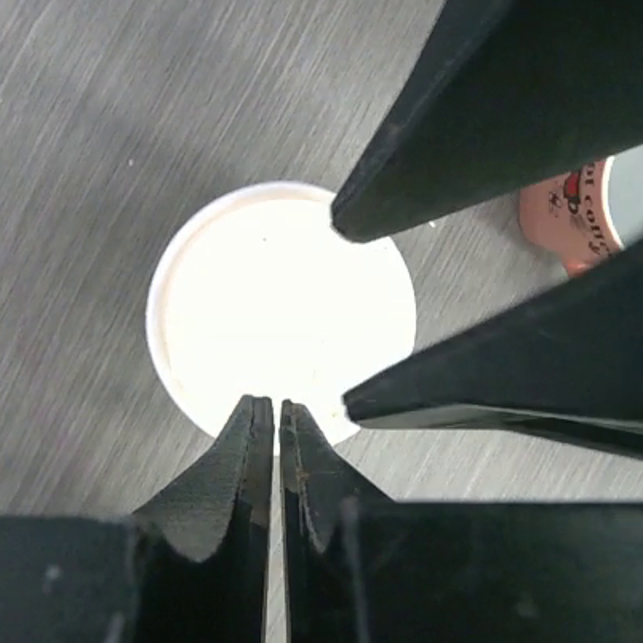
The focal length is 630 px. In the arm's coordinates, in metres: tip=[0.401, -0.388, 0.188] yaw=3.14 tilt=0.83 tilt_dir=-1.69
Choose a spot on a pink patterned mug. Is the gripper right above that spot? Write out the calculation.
Pink patterned mug: at (583, 215)
Where the gripper would land: (254, 378)
Gap right in the picture ≈ 0.138 m
Gap up in the picture ≈ 0.060 m
Picture right, in the arm's axes = (cos(yaw), sin(yaw)) = (cos(3.14), sin(3.14)) = (-1.000, 0.002)
Picture up, in the arm's axes = (-sin(yaw), cos(yaw)) = (-0.002, -1.000)
Move = gap right * picture right + gap up * picture up = 0.138 * (-1.000, 0.002) + 0.060 * (-0.002, -1.000) = (-0.138, -0.060) m
New position = tip + move = (0.401, -0.388) + (-0.138, -0.060) = (0.263, -0.448) m
Length of the move = sqrt((-0.138)^2 + (-0.060)^2) = 0.150 m
Lined up (within 0.02 m)? 0.150 >= 0.02, so no
